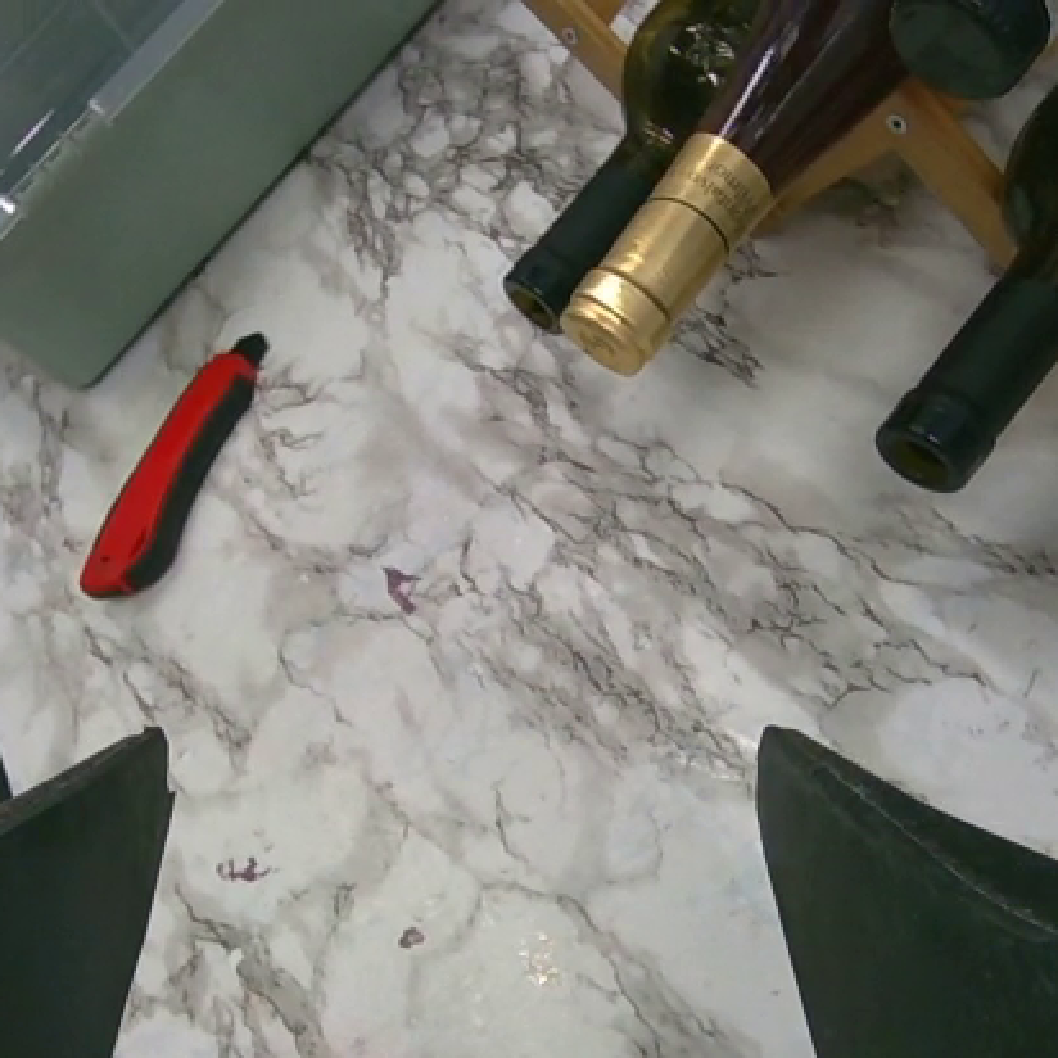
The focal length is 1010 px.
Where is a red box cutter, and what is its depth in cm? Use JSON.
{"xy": [139, 537], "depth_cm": 48.0}
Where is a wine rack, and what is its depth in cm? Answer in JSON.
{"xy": [961, 173], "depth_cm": 33.2}
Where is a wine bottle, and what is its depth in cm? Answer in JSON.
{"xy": [681, 52], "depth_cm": 35.9}
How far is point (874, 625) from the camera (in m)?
0.355
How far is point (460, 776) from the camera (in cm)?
39.1
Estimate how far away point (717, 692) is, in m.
0.367
